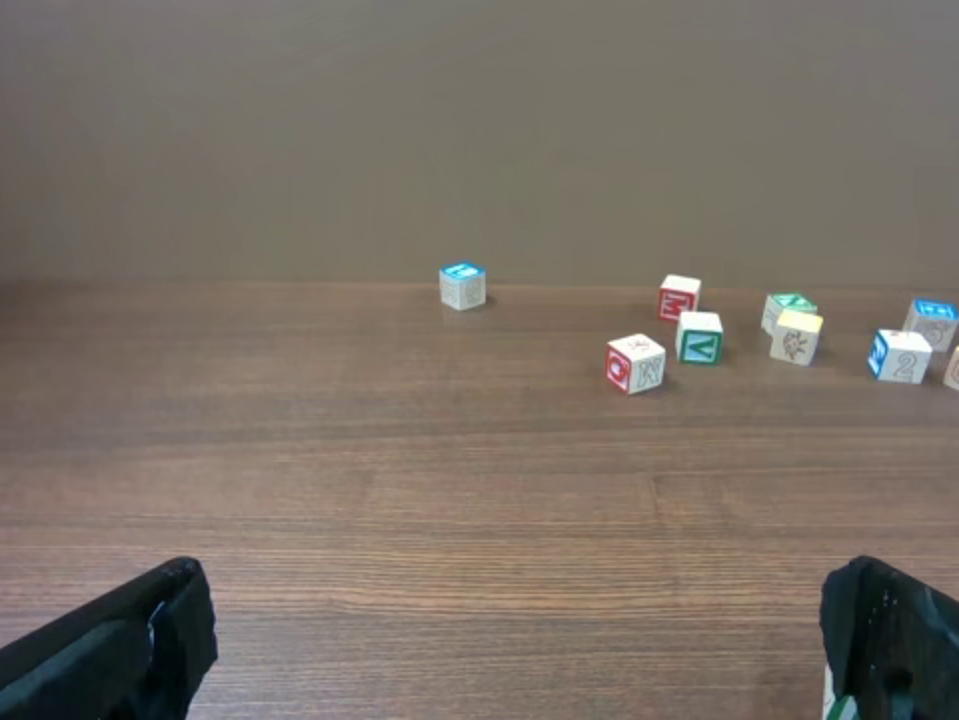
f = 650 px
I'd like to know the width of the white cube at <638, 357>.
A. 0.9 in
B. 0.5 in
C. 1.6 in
C
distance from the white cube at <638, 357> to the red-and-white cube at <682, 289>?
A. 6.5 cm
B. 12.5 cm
B
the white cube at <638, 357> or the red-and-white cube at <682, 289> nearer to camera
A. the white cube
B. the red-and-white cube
A
